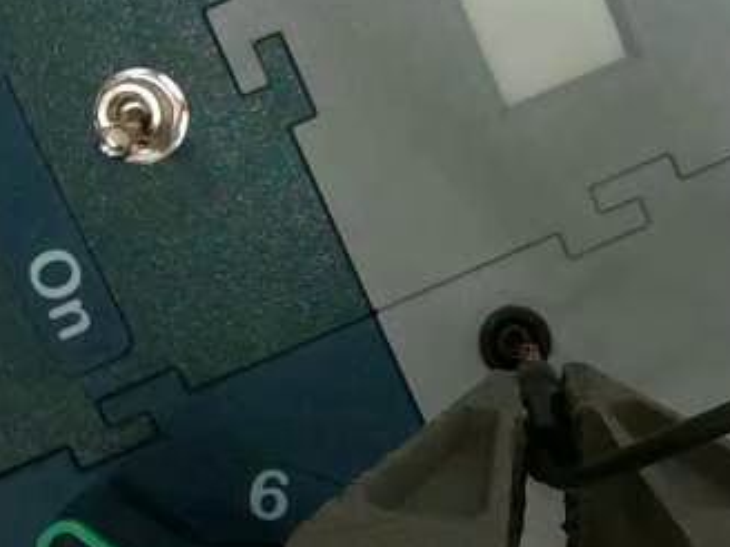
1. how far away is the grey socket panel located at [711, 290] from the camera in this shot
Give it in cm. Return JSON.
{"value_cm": 17.4}
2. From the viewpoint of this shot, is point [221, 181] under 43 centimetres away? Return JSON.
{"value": true}
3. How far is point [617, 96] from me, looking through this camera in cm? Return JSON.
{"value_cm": 17.0}
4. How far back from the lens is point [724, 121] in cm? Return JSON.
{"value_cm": 16.9}
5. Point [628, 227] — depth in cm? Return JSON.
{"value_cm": 17.3}
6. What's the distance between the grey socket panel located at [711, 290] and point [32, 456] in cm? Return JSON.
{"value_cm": 13.1}
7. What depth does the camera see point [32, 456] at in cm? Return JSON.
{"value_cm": 18.7}
